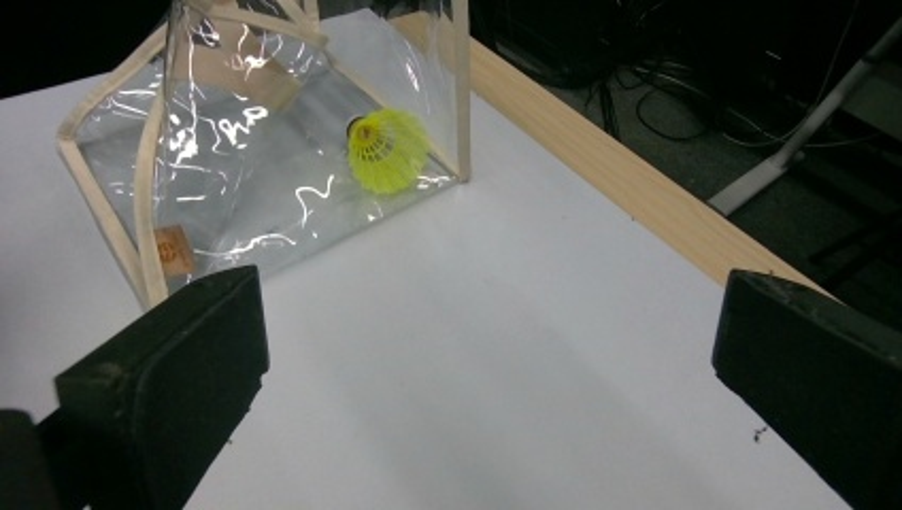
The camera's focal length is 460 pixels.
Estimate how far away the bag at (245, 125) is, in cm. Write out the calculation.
Real span ≈ 29.9 cm
Opposite edges: (86, 199), (467, 25)
Span in pixels = √((467 - 86)² + (199 - 25)²) = 419 px
Depth = focal length × real span / span in pixels = 460 × 29.9 / 419 = 32.8 cm
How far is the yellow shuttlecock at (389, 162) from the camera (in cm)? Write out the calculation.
Real span ≈ 6.8 cm
Opposite edges: (389, 109), (389, 192)
Span in pixels = 192 - 109 = 83 px
Depth = focal length × real span / span in pixels = 460 × 6.8 / 83 = 37.7 cm
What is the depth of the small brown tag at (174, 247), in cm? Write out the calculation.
Real span ≈ 3.0 cm
Opposite edges: (169, 228), (181, 275)
Span in pixels = √((181 - 169)² + (275 - 228)²) = 49 px
Depth = focal length × real span / span in pixels = 460 × 3.0 / 49 = 28.2 cm
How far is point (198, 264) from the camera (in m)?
0.297
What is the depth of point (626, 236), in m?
0.369
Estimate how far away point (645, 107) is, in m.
1.624
